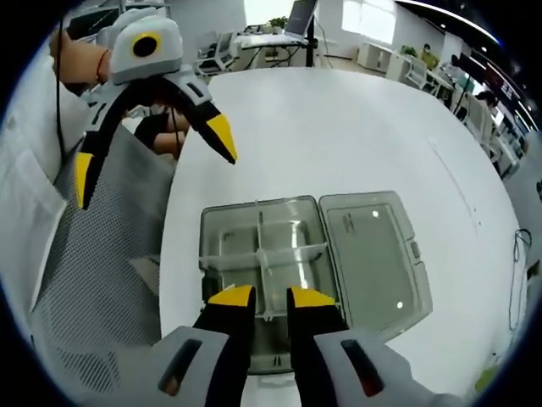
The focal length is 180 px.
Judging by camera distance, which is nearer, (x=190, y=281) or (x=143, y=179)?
(x=190, y=281)

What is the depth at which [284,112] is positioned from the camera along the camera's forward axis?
344 mm

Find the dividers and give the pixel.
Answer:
[261,249]

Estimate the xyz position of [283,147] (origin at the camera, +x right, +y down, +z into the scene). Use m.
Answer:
(0.019, -0.100, 0.285)

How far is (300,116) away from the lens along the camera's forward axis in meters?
0.333

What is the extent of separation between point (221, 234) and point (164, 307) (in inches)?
4.75

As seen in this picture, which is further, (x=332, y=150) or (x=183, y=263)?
(x=332, y=150)

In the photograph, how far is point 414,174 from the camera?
0.819 ft

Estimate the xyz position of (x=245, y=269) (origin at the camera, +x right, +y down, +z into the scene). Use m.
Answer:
(-0.029, 0.068, 0.189)

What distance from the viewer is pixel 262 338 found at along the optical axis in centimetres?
14.8

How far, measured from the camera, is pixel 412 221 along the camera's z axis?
0.672ft

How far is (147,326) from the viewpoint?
0.150m

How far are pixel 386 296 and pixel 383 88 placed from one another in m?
0.694

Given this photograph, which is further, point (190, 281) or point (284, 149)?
point (284, 149)

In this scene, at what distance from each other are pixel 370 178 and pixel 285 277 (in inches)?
7.63

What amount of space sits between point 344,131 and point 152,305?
43.0cm

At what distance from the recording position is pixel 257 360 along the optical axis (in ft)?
0.440

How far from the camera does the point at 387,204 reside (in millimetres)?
192
